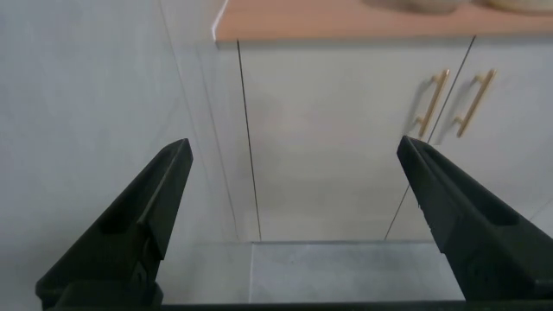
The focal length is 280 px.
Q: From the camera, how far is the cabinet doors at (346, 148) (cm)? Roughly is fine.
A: 58 cm.
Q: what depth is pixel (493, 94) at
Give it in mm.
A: 500 mm.
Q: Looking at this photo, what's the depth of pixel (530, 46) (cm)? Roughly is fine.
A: 44 cm.
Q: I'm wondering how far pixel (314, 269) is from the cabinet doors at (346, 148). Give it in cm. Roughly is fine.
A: 52 cm.
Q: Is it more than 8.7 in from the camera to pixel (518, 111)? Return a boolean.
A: True
